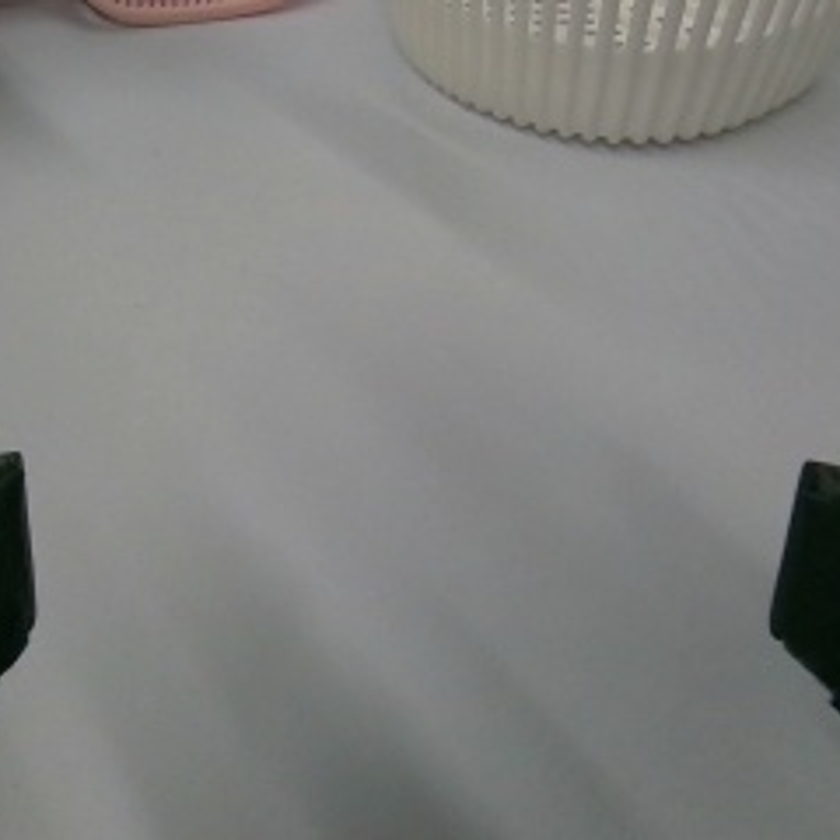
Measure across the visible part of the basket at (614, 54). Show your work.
Real size ~ 11.7 cm
Opposite edges: (421, 71), (820, 71)
Size in pixels = 820 - 421 = 399 px
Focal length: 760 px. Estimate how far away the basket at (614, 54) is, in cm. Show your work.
Distance from the camera = focal length * real size / size in pixels = 760 * 11.7 / 399 = 22.3 cm
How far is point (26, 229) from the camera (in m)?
0.24
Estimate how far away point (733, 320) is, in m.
0.18
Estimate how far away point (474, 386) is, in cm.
17.9
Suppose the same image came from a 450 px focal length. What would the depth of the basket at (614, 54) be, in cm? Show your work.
Distance from the camera = focal length * real size / size in pixels = 450 * 11.7 / 399 = 13.2 cm
